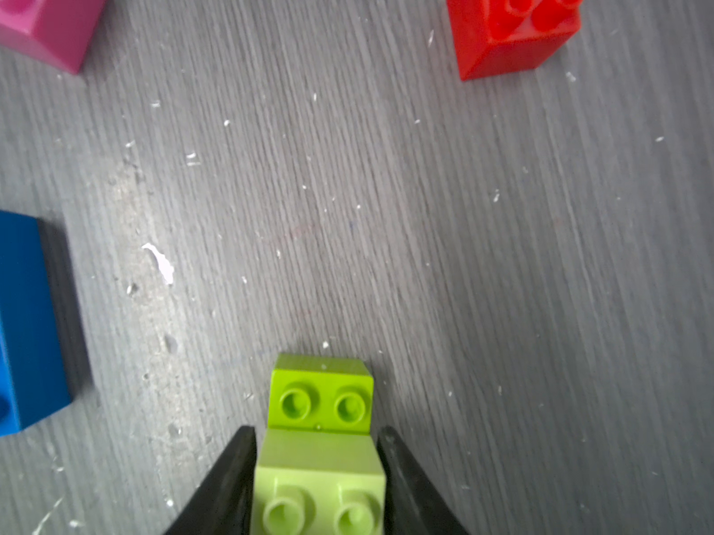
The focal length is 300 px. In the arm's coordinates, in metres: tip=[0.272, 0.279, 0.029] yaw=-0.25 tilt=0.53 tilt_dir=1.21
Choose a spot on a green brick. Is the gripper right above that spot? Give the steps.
Green brick: at (320, 482)
Going straight down, the gripper lands at: (329, 440)
Gap right in the image ≈ -0.003 m
Gap up in the image ≈ 0.001 m
Image right, in the arm's axes = (cos(yaw), sin(yaw)) = (cos(-0.25), sin(-0.25)) = (0.969, -0.247)
Image up, in the arm's axes = (-sin(yaw), cos(yaw)) = (0.247, 0.969)
Move = gap right × image right + gap up × image up = -0.003 × (0.969, -0.247) + 0.001 × (0.247, 0.969) = (-0.003, 0.002) m
Goal = tip + move = (0.272, 0.279) + (-0.003, 0.002) = (0.269, 0.281) m
Distance to move = √((-0.003)² + 0.002²) = 0.004 m
Lined up (within 0.02 m)? 0.004 < 0.02, so yes
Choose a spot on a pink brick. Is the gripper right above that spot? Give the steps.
Pink brick: at (46, 28)
Going straight down, the gripper lands at: (329, 440)
Gap right in the image ≈ -0.089 m
Gap up in the image ≈ 0.120 m
Image right, in the arm's axes = (cos(yaw), sin(yaw)) = (cos(-0.25), sin(-0.25)) = (0.969, -0.247)
Image up, in the arm's axes = (-sin(yaw), cos(yaw)) = (0.247, 0.969)
Move = gap right × image right + gap up × image up = -0.089 × (0.969, -0.247) + 0.120 × (0.247, 0.969) = (-0.057, 0.138) m
Goal = tip + move = (0.272, 0.279) + (-0.057, 0.138) = (0.215, 0.417) m
Distance to move = √((-0.057)² + 0.138²) = 0.149 m
Lined up (within 0.02 m)? 0.149 ≥ 0.02, so no
